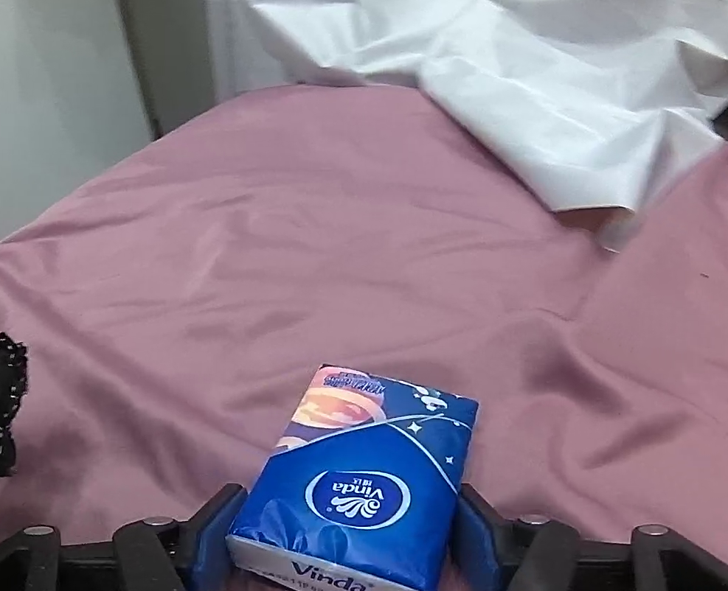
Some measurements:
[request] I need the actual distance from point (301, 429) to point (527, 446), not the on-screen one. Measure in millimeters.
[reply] Approx. 72 mm.
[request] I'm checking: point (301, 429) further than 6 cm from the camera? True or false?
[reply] True.
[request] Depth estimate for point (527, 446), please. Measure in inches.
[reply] Approx. 6.2 in.
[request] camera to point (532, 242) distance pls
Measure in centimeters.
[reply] Approx. 25.0 cm.
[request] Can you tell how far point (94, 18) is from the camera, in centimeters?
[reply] Approx. 119.9 cm.
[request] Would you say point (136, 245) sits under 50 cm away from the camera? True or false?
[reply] True.
